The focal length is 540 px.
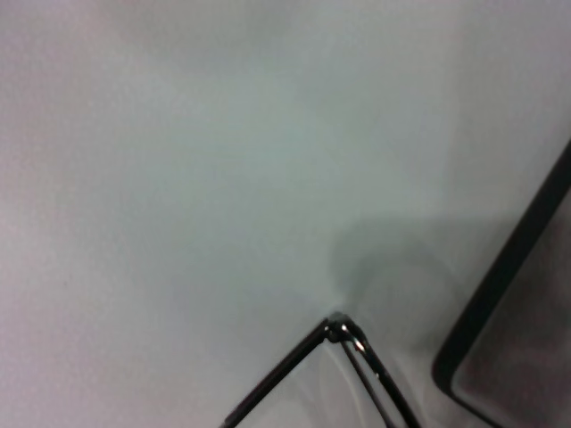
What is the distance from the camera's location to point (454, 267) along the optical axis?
0.206m

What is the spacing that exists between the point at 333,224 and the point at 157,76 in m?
0.079

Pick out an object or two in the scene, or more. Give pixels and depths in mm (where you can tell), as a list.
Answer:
- pale tabletop (224, 160): 186 mm
- black glasses case (500, 285)

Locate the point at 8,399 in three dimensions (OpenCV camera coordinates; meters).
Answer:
(-0.092, 0.060, 0.178)

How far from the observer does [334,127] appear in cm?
19.3

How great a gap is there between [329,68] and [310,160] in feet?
0.108

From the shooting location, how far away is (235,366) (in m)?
0.191

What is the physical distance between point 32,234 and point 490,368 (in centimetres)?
16.8

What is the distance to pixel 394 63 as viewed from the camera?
0.196 metres

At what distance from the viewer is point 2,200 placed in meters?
0.173

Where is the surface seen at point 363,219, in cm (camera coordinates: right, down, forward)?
(2.6, 0.2, 19.7)

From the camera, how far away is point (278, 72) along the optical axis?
0.188m

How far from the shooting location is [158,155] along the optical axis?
18.1 centimetres

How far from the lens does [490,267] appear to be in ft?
0.684

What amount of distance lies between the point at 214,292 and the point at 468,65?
0.125 metres
